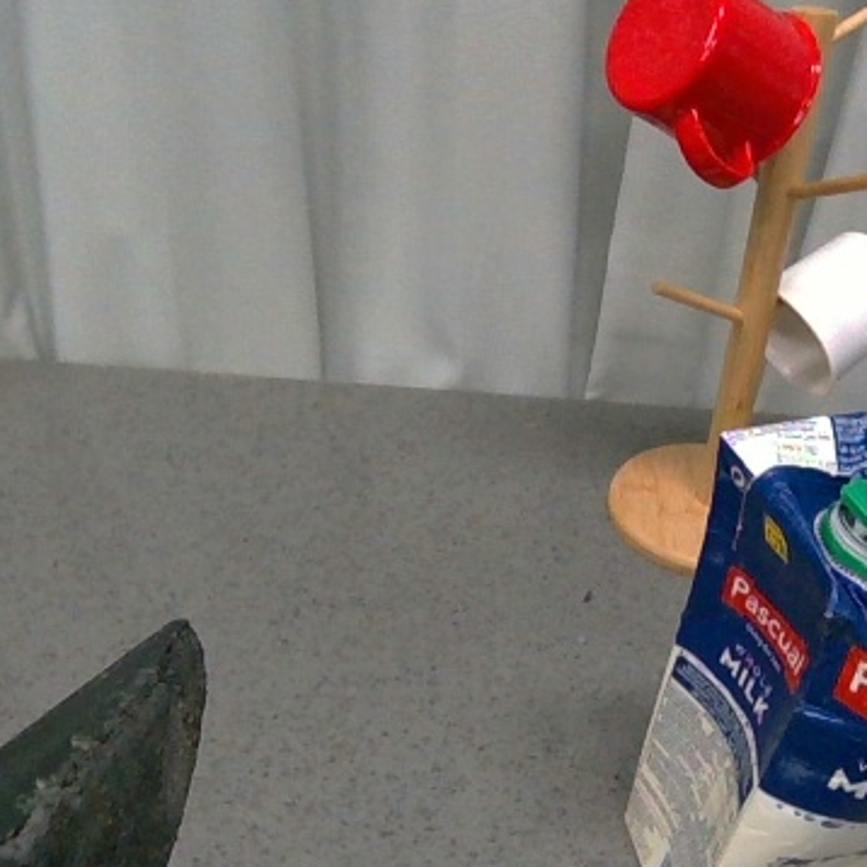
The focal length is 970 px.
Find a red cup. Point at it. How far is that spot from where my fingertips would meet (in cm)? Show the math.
Where the fingertips would meet: at (606, 658), depth ≈ 10.2 cm
Red cup: at (710, 69), depth ≈ 39.5 cm
Forward = object depth - fingertip depth = 39.5 - 10.2 = 29.3 cm
Right of the fingertips ≈ 7.3 cm
Down from the fingertips ≈ -18.8 cm
Distance = √(forward² + right² + down²) = √(29.3² + 7.3² + (-18.8)²) = 35.6 cm
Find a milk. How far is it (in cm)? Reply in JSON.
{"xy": [814, 688], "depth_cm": 27.3}
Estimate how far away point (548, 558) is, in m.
0.560
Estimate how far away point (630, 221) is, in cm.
62.3
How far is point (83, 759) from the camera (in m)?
0.076
